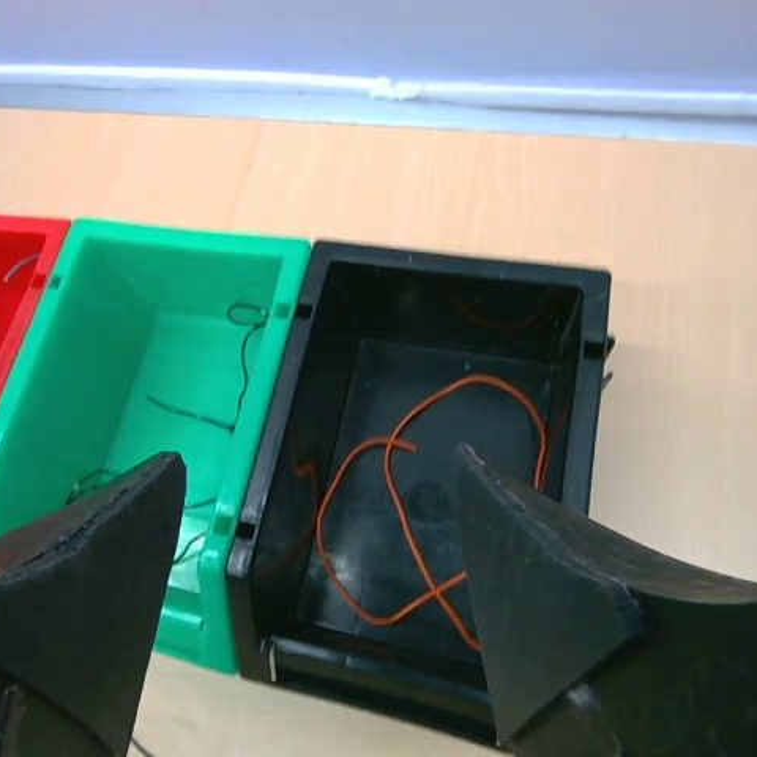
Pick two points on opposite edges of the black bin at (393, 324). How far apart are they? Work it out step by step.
Real size ≈ 18.2 cm
Edge pixels: (362, 706), (481, 261)
Size in the image = sqrt((481 - 362)^2 + (706 - 261)^2) = 461 px
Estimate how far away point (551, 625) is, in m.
0.082
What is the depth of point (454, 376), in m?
0.313
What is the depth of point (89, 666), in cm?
9.3
